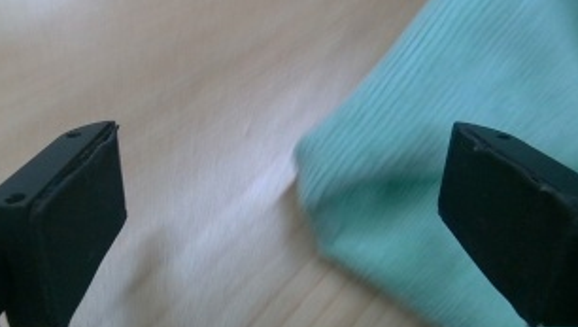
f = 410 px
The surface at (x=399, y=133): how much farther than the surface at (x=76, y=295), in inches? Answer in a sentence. The distance from the camera to the surface at (x=399, y=133) exceeds that to the surface at (x=76, y=295) by 1.2 in.
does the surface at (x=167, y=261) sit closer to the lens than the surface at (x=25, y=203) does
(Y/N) N
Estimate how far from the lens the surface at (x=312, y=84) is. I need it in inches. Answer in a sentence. From where the picture was taken, the surface at (x=312, y=84) is about 6.4 in away.
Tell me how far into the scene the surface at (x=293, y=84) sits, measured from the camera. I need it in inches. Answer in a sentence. Looking through the camera, the surface at (x=293, y=84) is about 6.4 in away.
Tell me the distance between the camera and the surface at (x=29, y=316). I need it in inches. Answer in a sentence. In camera coordinates, the surface at (x=29, y=316) has a depth of 2.6 in.
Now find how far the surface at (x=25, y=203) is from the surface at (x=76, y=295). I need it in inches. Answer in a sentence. From the surface at (x=76, y=295) to the surface at (x=25, y=203) it is 0.9 in.
